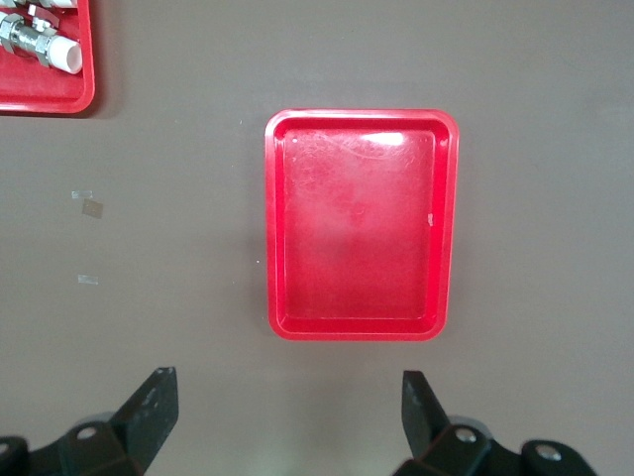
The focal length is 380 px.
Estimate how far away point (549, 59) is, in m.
0.52
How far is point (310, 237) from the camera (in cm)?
57.2
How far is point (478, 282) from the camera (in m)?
0.58
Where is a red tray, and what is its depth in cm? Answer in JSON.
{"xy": [362, 180], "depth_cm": 55.5}
